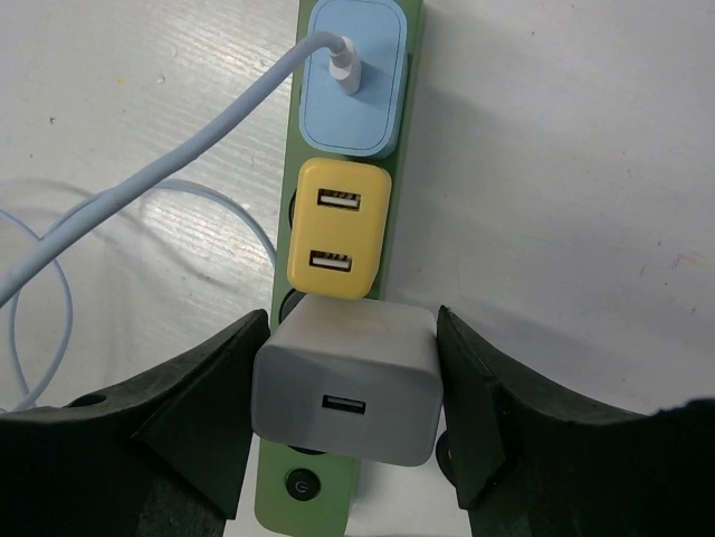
Question: Give the depth of the yellow adapter near (341,196) relative to the camera. In inches, please. No need to be exact.
Answer: 5 inches or so.

Question: Would you mind estimating how wide the yellow adapter near (341,196) is, in inches? No need to be exact.
Answer: It measures about 1 inch.

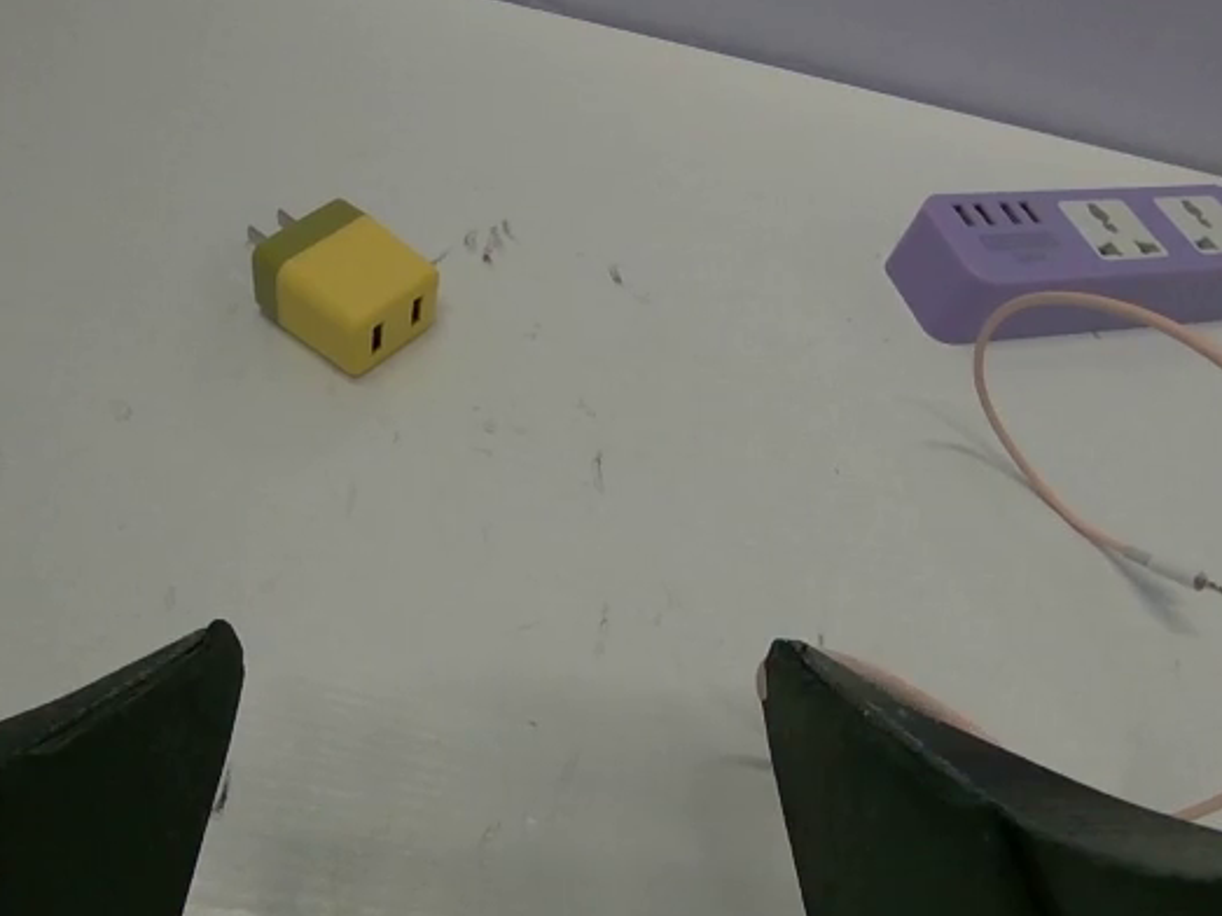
Question: Give the depth of the green strip near (339,213) relative to the camera. In inches, please. No need to be exact.
Answer: 11 inches or so.

Question: Would you mind estimating how wide the yellow plug adapter near (339,283) is, in inches? No need to be exact.
Answer: It measures about 2 inches.

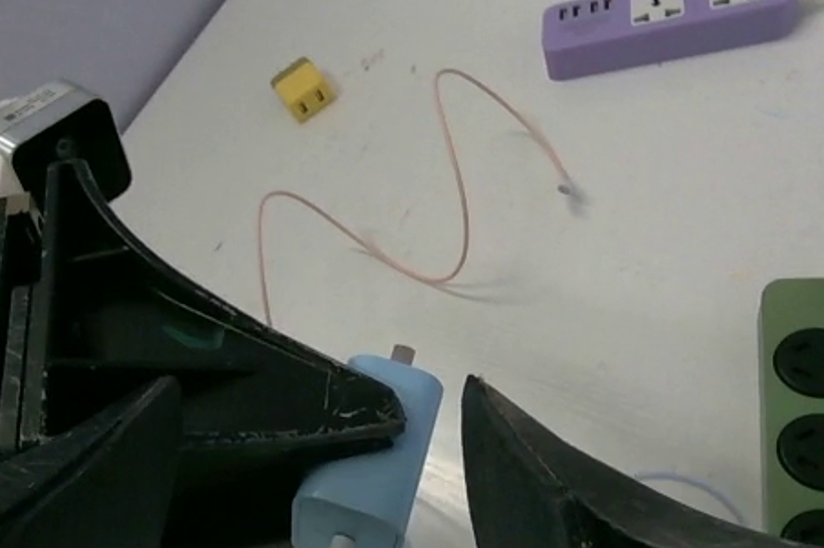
Question: Give the depth of the plug near (301,86) relative to the camera. In inches, please. No need to be exact.
Answer: 24 inches or so.

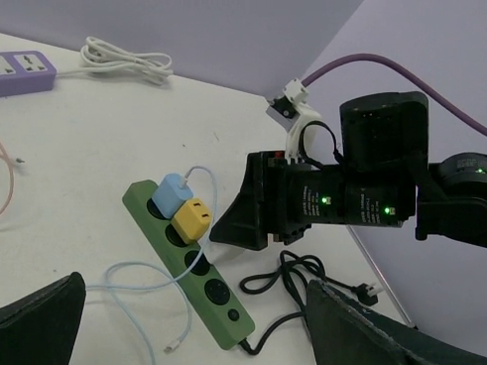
Question: Give the depth of the green power strip near (216,304) relative to the camera. In inches, please. No need to be exact.
Answer: 19 inches or so.

